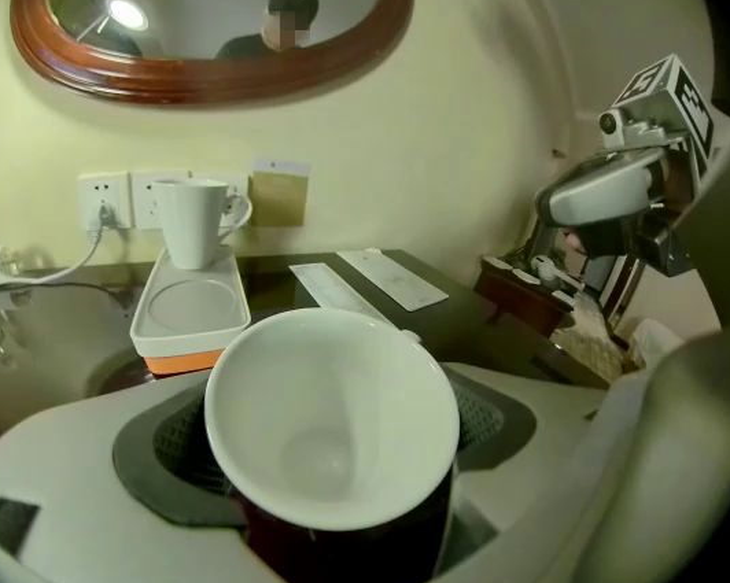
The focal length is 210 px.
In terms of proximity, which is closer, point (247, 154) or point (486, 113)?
point (247, 154)

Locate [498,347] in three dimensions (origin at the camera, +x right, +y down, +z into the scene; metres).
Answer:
(0.190, 0.082, 0.274)

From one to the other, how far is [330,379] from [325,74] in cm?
41.8

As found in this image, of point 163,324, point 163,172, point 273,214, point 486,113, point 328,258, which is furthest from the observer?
point 486,113

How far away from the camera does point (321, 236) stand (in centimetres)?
41.2

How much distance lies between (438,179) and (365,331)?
1.914 feet

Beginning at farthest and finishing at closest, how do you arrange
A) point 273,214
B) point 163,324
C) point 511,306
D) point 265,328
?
point 511,306
point 273,214
point 163,324
point 265,328

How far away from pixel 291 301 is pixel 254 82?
32.1 centimetres

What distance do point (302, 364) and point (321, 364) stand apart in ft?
0.036

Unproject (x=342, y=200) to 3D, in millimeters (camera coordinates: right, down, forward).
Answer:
(-44, -186, 398)

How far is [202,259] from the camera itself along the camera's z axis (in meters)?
0.188

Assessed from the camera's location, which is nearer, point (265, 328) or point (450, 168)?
point (265, 328)

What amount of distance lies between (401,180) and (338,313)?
0.460 meters

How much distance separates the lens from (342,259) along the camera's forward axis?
406 millimetres

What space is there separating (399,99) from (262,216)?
0.392 meters

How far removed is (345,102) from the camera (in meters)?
0.289

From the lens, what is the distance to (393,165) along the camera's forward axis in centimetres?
42.5

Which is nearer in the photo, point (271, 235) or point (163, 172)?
point (163, 172)

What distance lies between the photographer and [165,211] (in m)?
0.138

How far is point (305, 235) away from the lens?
38.8cm

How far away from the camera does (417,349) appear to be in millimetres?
108

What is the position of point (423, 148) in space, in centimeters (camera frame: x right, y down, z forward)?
(15.9, -35.6, 45.2)

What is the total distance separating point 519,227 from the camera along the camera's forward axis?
1.262 m
